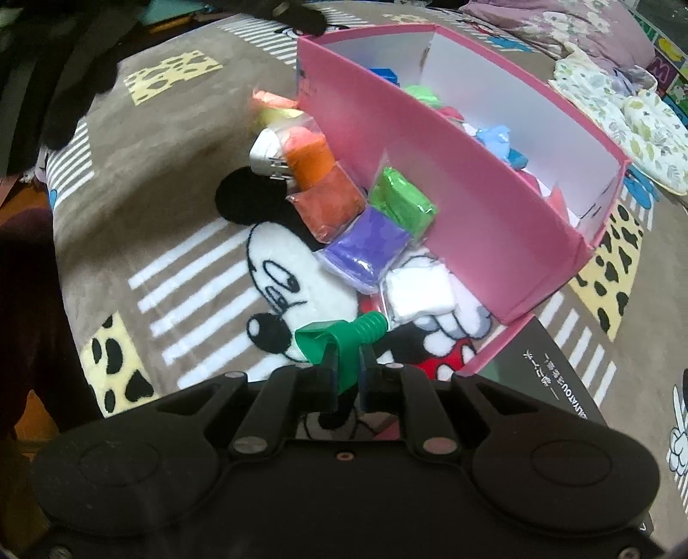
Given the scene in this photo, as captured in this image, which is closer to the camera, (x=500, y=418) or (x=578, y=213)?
(x=500, y=418)

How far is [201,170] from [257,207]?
3.02 inches

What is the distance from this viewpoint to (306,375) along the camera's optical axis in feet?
0.317

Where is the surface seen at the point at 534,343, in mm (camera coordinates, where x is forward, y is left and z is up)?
(188, -129, -45)

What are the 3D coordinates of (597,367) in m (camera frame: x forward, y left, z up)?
(0.217, -0.231, -0.083)

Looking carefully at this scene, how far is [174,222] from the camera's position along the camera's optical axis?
0.239 meters

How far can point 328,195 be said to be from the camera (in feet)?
0.743

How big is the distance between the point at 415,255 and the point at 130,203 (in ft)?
0.856

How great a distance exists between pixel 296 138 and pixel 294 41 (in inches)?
13.52

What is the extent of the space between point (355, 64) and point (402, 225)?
12.6 centimetres

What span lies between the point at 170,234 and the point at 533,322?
28.7 centimetres

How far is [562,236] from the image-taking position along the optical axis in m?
0.145

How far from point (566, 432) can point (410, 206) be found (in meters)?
0.186

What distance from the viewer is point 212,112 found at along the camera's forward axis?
0.309 m

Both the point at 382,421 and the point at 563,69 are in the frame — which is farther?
the point at 563,69

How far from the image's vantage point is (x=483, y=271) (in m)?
0.213

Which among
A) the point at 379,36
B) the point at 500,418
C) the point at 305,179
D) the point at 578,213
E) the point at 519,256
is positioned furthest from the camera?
the point at 578,213

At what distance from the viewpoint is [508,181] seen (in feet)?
0.514

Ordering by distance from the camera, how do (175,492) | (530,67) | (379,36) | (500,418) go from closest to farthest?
1. (175,492)
2. (500,418)
3. (379,36)
4. (530,67)

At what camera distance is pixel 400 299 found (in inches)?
8.55

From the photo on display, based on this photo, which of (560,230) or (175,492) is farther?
(560,230)

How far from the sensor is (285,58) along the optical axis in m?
0.392

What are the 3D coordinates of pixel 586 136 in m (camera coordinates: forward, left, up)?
(0.237, -0.250, 0.147)
